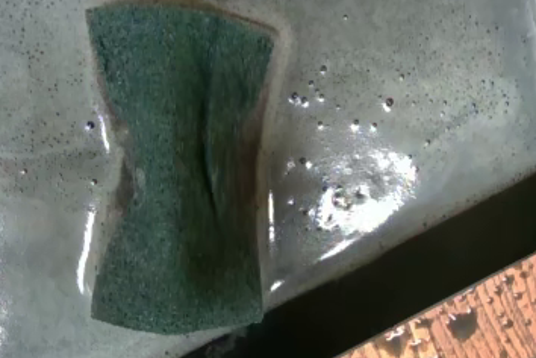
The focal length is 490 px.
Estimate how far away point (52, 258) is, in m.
0.160
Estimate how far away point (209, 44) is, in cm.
12.8
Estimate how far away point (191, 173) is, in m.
0.134
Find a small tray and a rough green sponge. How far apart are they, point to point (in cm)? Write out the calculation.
Small tray: at (448, 72), depth ≈ 16.8 cm
Rough green sponge: at (180, 164), depth ≈ 13.2 cm
Difference across the image ≈ 9.1 cm
Depth difference = 16.8 - 13.2 = 3.6 cm
Distance = √(difference across the image² + depth difference²) = √(9.1² + 3.6²) = 9.8 cm
